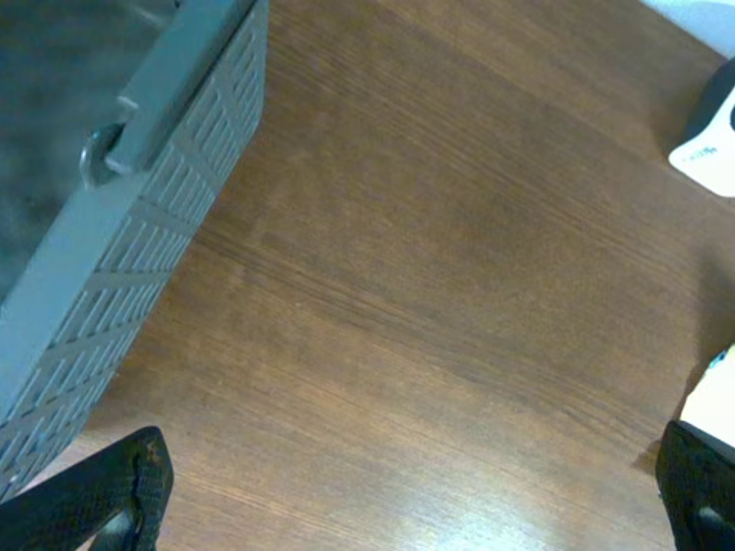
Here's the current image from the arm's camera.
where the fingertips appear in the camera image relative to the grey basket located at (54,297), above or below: below
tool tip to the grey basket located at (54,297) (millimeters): 123
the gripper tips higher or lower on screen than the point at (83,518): higher
